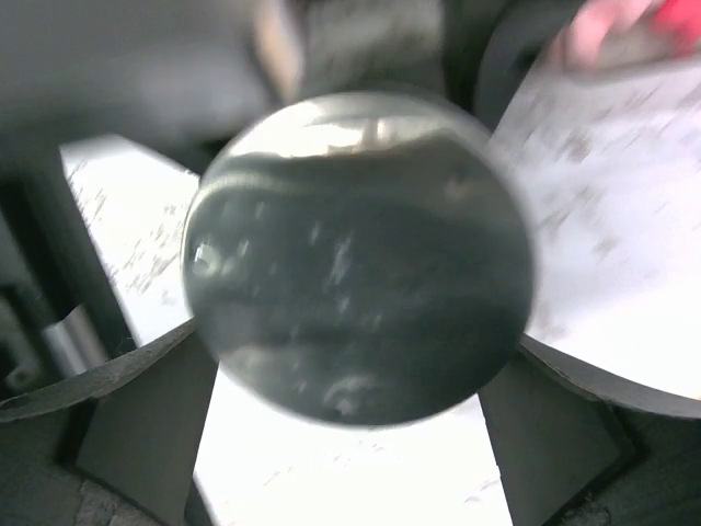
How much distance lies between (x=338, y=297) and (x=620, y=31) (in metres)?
0.151

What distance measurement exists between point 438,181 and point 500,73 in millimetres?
45

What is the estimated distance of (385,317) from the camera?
10.1 centimetres

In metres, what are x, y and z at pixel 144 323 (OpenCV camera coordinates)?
(-0.109, 0.032, 0.228)

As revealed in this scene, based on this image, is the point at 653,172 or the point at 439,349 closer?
the point at 439,349

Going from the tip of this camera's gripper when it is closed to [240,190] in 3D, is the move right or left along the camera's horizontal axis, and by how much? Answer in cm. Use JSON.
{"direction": "left", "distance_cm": 2.2}

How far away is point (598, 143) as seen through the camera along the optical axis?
18.1 cm

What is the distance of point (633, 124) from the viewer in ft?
0.582

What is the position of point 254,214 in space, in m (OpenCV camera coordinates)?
(-0.021, -0.011, 0.096)

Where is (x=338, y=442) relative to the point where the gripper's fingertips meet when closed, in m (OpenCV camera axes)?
(-0.004, 0.085, 0.105)

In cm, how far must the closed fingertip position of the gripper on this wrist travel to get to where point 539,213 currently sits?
10.9

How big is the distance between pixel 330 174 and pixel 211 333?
5.0cm

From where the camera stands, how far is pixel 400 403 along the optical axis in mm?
109

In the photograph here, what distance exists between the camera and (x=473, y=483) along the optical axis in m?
0.262

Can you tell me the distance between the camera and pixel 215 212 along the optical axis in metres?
0.096

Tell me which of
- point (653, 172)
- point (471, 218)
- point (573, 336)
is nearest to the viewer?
point (471, 218)

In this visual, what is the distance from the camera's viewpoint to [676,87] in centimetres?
17.1

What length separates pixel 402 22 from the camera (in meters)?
0.167

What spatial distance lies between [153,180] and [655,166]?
22.3 cm

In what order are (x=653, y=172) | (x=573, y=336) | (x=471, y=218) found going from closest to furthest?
1. (x=471, y=218)
2. (x=653, y=172)
3. (x=573, y=336)

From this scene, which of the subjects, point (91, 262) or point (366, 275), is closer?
point (366, 275)

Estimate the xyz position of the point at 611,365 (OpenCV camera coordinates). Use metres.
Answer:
(0.139, 0.054, 0.224)

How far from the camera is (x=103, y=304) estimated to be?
0.236 metres

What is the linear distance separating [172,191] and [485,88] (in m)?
0.145

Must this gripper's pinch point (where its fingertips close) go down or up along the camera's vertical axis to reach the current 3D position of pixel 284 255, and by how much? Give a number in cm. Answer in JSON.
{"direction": "up", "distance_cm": 2.3}

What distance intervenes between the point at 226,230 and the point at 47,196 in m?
0.165

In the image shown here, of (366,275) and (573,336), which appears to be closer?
(366,275)
